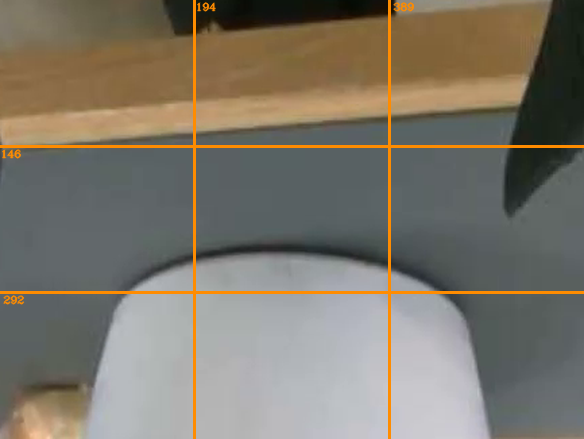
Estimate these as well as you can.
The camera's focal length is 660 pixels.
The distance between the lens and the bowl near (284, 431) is 0.26 metres.
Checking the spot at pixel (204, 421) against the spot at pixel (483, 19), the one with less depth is the spot at pixel (483, 19).
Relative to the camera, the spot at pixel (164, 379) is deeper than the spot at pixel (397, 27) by 0.06 metres.
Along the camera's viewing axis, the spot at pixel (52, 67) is 0.26 metres out.
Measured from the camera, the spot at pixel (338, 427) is 0.26 metres away.
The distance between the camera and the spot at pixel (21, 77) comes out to 0.26 metres.
